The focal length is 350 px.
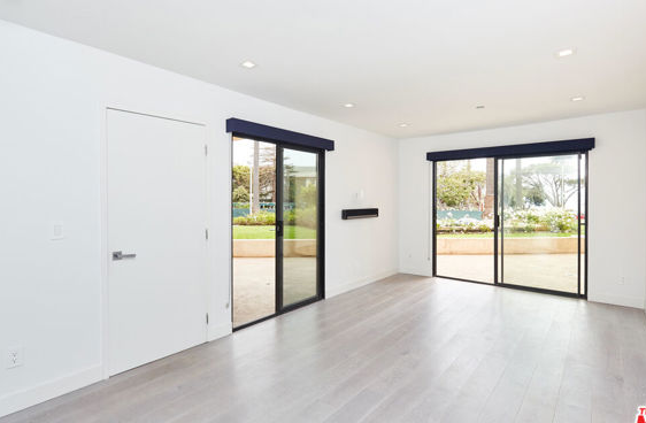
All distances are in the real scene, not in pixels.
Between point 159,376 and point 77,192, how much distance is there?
153 cm

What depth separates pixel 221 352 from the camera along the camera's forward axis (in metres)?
3.18

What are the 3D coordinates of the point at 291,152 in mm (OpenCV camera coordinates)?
(-396, -743, 4361)

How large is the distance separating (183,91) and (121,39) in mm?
741

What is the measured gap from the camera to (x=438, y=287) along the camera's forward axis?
17.8 feet

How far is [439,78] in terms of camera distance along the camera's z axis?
3.27 metres

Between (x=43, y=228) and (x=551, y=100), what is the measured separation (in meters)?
4.98

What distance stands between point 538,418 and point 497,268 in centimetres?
363

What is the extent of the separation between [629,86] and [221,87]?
4099mm

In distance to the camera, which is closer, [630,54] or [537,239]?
[630,54]

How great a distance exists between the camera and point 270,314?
13.5 ft

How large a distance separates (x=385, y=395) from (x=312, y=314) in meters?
1.87

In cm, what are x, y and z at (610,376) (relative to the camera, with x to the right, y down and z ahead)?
(221, 126, 274)

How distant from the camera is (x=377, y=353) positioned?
10.3 ft

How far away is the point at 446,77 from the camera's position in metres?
3.24

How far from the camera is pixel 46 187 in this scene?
94.5 inches

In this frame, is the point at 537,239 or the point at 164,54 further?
the point at 537,239

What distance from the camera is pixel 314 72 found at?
123 inches

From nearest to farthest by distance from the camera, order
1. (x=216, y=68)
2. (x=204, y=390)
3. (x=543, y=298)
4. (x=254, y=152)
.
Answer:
1. (x=204, y=390)
2. (x=216, y=68)
3. (x=254, y=152)
4. (x=543, y=298)

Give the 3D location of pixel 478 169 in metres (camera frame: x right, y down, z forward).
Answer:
(2.93, -0.80, 6.61)

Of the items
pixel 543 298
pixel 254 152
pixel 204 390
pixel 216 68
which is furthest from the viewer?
pixel 543 298

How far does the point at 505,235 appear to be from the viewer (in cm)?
543

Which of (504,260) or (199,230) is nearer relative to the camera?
(199,230)
